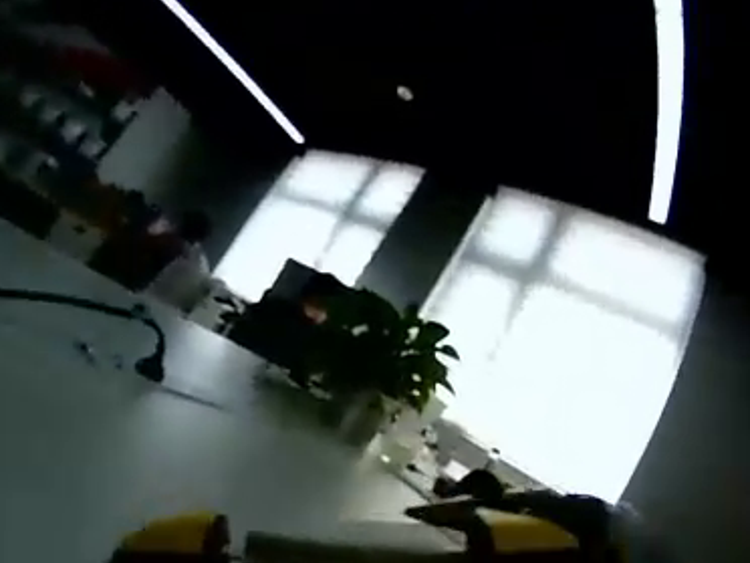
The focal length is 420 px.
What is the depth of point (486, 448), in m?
2.418
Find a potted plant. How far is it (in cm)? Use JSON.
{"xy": [376, 356], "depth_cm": 107.3}
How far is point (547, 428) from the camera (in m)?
2.296
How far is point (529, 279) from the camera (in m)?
2.685
